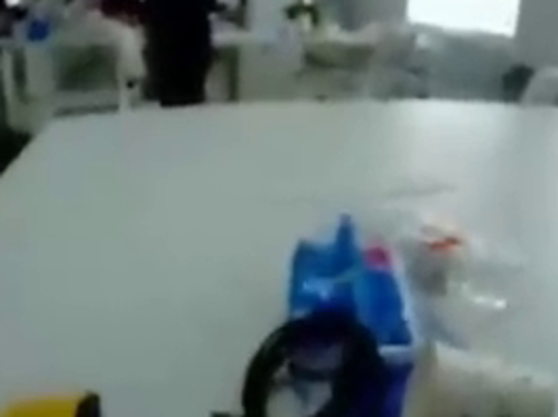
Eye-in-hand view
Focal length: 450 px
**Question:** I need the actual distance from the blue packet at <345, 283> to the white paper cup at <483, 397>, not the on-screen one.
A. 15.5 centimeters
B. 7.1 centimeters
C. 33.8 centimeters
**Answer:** A

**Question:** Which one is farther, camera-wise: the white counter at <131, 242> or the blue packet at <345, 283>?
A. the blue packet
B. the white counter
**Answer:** B

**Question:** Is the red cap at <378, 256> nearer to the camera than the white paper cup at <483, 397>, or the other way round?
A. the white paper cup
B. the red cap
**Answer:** A

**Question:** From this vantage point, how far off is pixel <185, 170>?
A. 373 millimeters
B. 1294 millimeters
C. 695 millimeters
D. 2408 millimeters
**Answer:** C

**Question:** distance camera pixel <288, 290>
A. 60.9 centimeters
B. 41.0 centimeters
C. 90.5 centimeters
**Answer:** B

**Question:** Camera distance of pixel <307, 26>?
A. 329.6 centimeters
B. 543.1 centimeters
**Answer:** A

